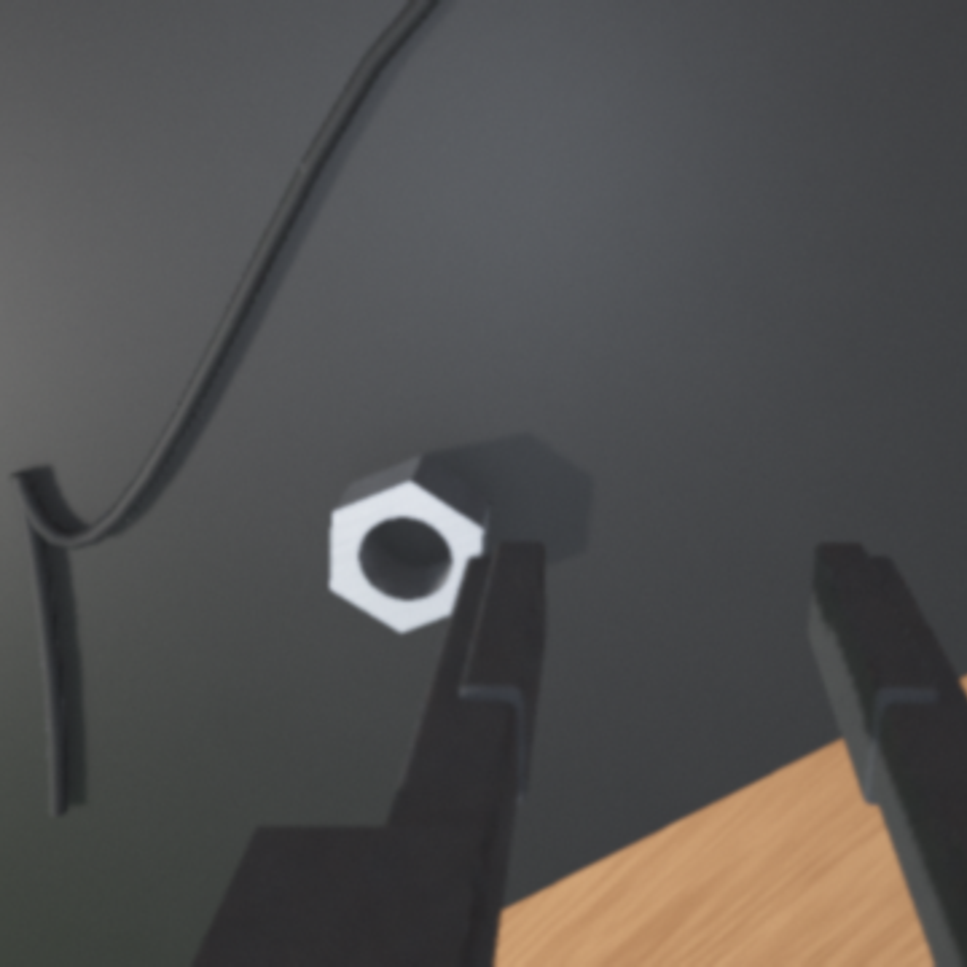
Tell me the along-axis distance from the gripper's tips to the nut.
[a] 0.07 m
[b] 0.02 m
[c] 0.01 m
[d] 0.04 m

[a] 0.07 m

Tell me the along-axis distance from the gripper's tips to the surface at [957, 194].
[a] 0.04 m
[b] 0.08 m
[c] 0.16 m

[b] 0.08 m

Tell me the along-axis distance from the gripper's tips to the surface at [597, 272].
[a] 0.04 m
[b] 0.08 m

[b] 0.08 m

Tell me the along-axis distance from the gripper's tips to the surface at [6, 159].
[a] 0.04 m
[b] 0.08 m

[b] 0.08 m

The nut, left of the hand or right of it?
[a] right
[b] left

[b] left

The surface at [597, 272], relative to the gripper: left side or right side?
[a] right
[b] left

[b] left

